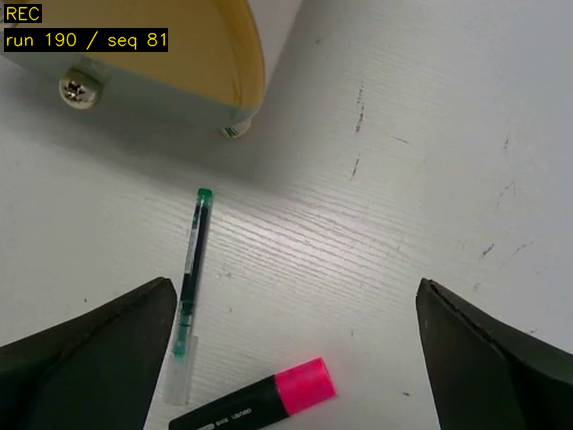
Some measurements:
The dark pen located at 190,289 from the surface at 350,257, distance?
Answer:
~0.109 m
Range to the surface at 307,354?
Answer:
~0.291 m
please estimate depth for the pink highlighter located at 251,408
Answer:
~0.273 m
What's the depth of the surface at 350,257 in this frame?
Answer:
~0.304 m
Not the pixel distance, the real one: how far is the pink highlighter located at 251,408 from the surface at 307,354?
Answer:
~0.049 m
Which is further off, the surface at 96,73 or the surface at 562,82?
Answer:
the surface at 562,82
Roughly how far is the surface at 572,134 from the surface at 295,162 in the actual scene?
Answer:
~0.201 m
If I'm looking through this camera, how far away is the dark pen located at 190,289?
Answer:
~0.300 m
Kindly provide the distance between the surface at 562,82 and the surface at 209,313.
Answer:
~0.303 m
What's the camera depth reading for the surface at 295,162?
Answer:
~0.321 m
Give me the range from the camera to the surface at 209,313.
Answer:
~0.301 m
